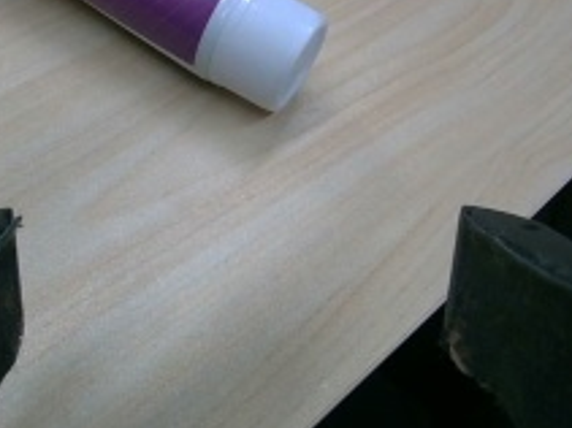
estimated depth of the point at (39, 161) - 0.136 meters
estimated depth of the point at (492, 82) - 0.188 meters
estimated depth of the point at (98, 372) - 0.116 meters
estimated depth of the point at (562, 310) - 0.078 meters
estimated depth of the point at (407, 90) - 0.178 meters
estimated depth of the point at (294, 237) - 0.144 meters
